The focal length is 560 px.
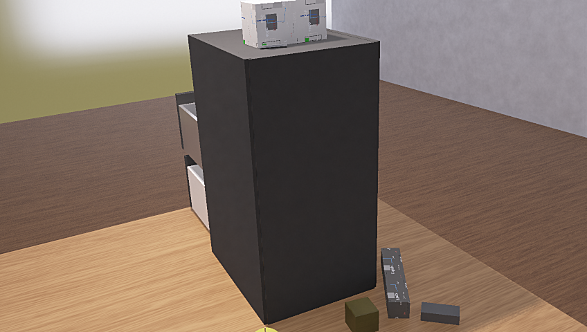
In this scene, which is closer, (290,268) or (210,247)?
(290,268)

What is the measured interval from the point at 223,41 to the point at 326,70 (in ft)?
0.75

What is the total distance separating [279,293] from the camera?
3.512 ft

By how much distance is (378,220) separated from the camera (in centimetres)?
145.8

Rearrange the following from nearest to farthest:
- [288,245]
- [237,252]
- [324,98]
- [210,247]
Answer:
[324,98] < [288,245] < [237,252] < [210,247]

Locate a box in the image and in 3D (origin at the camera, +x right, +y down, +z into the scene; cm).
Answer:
(282,21), at (-1.9, -25.2, 97.8)

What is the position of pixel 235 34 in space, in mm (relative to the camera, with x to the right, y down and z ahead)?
(-117, -268, 1136)

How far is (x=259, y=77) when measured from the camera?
0.91 m

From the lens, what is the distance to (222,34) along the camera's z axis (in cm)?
113.5

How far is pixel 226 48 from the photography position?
99.0cm

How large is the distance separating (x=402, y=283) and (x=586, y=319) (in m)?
1.39

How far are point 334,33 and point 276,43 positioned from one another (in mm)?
158

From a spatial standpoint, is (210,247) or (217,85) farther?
(210,247)

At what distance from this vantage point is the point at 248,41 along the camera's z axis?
1.00m

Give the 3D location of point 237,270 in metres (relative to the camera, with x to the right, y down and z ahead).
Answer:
(-0.119, 0.221, 1.181)

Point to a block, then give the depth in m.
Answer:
[440,313], 1.061 m

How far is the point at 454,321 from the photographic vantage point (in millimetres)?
1058

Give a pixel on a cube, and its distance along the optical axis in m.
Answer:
(361, 315), 1.025 m

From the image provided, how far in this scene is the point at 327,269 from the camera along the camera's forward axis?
1105 mm

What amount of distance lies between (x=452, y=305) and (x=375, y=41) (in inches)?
20.65
